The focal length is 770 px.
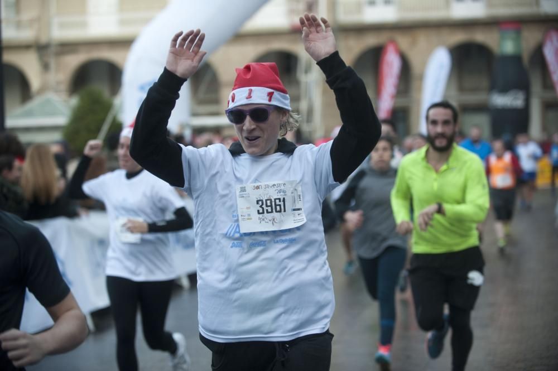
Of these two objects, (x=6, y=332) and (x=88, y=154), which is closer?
(x=6, y=332)

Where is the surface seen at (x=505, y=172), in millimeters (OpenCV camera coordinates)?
(4362, -247, 14914)

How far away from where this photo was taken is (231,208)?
3.33m

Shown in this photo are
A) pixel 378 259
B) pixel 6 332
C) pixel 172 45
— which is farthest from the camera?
pixel 378 259

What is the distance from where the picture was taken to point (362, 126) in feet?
10.3

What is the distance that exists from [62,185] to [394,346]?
13.1 feet

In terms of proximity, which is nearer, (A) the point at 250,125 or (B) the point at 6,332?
(B) the point at 6,332

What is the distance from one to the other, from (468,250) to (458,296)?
34 centimetres

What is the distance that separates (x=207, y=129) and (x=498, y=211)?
52.1 feet

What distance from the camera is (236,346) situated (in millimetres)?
3273

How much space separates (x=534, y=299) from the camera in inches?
347

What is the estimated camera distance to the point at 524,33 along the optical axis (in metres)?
33.4

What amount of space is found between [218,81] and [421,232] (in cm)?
2873

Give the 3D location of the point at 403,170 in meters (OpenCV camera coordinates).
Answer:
(0.93, -0.11, 5.76)

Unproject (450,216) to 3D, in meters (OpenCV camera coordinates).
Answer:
(1.14, 0.20, 5.14)

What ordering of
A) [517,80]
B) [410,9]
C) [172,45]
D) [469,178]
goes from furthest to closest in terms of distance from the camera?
[410,9] → [517,80] → [469,178] → [172,45]

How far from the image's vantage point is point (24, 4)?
1358 inches

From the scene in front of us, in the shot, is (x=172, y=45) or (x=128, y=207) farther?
(x=128, y=207)

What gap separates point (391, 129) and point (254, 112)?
492 centimetres

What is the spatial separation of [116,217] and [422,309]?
7.74ft

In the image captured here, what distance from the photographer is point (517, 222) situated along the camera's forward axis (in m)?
17.8

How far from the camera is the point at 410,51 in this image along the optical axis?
33375 millimetres

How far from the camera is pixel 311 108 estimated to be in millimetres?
32250
